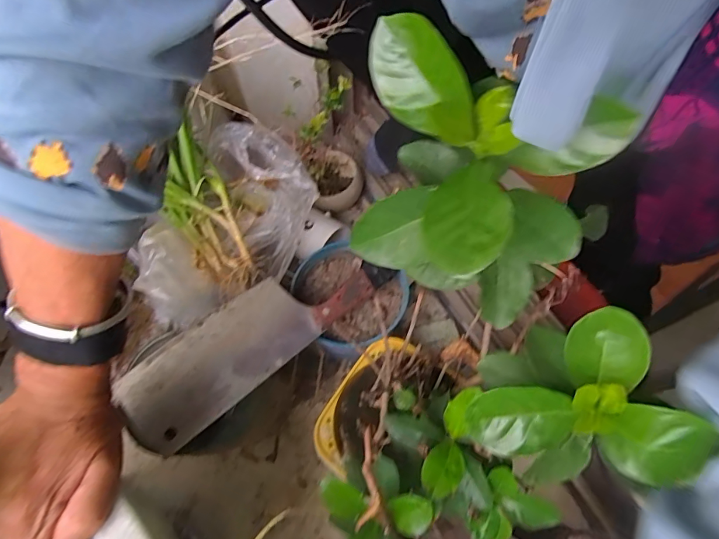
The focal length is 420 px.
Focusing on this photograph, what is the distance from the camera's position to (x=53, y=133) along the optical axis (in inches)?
7.34

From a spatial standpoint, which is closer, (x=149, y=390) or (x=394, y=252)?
(x=394, y=252)

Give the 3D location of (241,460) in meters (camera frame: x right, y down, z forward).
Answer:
(-0.150, 0.244, 0.534)

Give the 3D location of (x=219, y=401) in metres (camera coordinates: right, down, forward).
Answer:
(-0.129, 0.121, 0.385)

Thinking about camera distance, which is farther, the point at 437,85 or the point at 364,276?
the point at 364,276

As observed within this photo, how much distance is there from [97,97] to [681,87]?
253 mm

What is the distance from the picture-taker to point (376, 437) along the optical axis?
0.38 meters

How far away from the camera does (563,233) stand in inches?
7.93

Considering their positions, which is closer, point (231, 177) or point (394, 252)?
point (394, 252)

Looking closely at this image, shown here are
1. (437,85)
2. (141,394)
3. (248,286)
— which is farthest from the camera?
(248,286)

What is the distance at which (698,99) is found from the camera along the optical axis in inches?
7.04

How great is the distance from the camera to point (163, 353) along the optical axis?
39.7 cm

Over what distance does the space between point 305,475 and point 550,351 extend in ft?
1.34

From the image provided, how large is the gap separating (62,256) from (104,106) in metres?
0.08

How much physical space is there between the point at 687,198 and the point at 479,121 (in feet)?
0.91

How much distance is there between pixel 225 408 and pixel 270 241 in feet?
0.66

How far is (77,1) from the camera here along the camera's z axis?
0.539 ft

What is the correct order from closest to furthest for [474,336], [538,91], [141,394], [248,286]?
[538,91] < [141,394] < [248,286] < [474,336]

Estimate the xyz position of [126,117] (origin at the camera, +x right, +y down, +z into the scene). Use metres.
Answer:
(-0.114, -0.074, 0.204)

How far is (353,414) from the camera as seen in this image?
16.78 inches

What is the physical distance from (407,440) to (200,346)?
23.9 centimetres

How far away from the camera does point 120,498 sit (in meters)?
0.26

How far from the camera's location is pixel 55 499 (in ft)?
0.78
